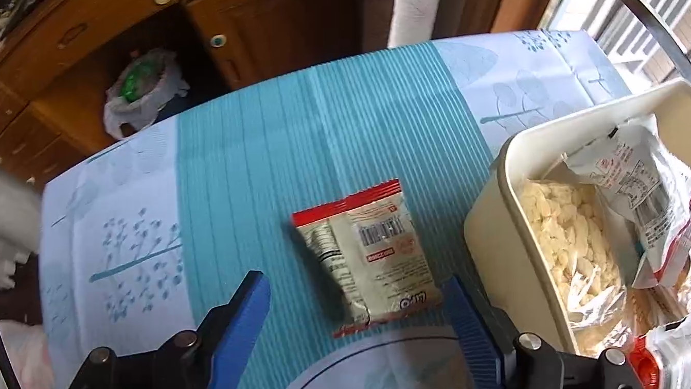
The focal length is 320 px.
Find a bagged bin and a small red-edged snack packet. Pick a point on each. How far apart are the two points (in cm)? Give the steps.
Bagged bin: at (142, 88), depth ~ 82.7 cm
Small red-edged snack packet: at (364, 254), depth ~ 18.4 cm
Gap across the image ~ 79.6 cm
Depth gap = 82.7 - 18.4 = 64.3 cm
Total distance = sqrt(gap across the image**2 + depth gap**2) = sqrt(79.6**2 + 64.3**2) = 102.3 cm
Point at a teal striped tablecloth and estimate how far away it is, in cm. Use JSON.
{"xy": [253, 156], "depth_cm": 22.2}
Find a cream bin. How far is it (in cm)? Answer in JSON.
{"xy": [494, 239], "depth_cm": 14.2}
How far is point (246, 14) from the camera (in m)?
0.571
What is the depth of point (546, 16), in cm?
41.2
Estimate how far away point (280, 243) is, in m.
0.201
